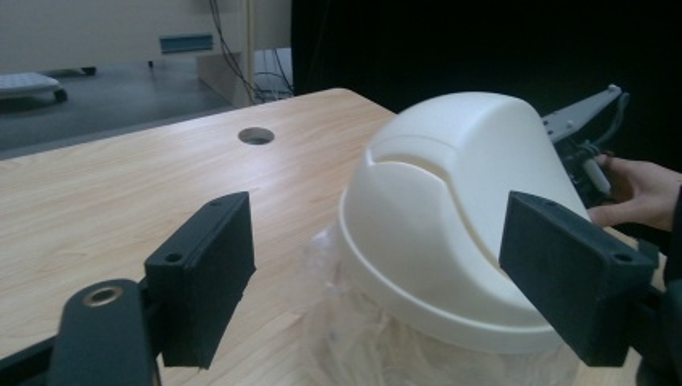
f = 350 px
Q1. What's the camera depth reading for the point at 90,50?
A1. about 123 cm

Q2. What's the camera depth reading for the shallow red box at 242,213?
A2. shallow red box not found

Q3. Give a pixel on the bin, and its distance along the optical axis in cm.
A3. 459,217, 13 cm

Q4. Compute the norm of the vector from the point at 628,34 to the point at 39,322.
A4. about 96 cm

